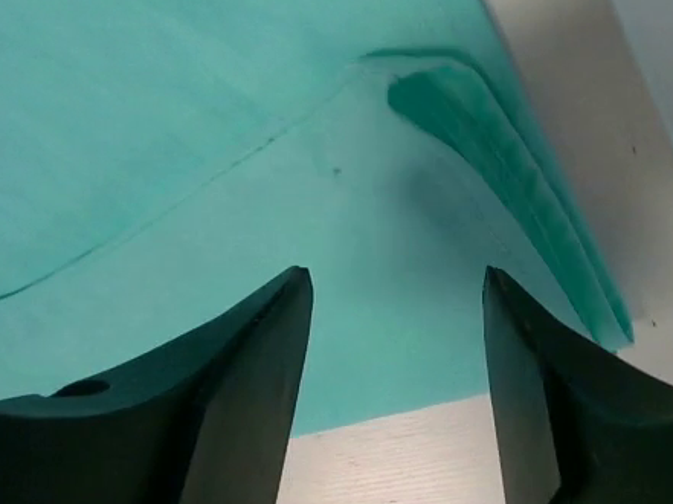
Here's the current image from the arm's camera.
Q1. Looking down the gripper's axis, how far ahead of the tips is the fabric @ <165, 126> in inches?
A1. about 2.7 in

Q2. How far is the fabric @ <165, 126> displaced sideways from the gripper fingers in inches?
A2. left by 3.2 in

